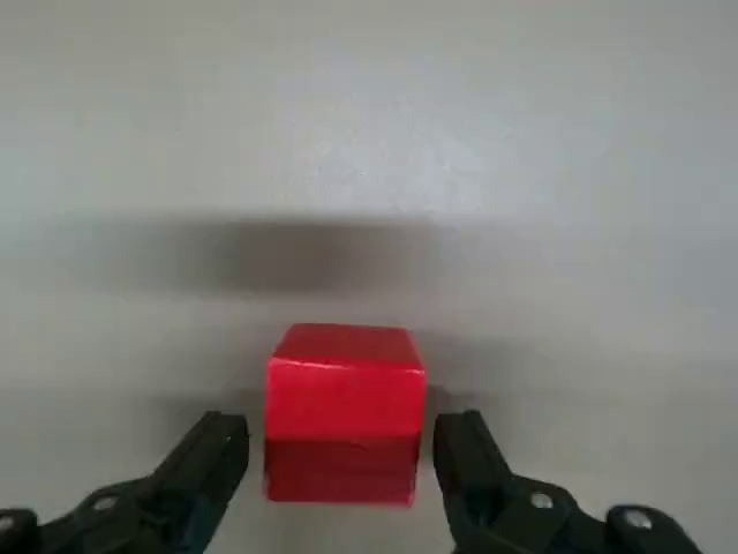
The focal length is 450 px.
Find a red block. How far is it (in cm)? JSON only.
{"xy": [344, 383], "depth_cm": 13.2}
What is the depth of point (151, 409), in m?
0.182
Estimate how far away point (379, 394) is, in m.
0.132
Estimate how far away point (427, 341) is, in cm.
18.2
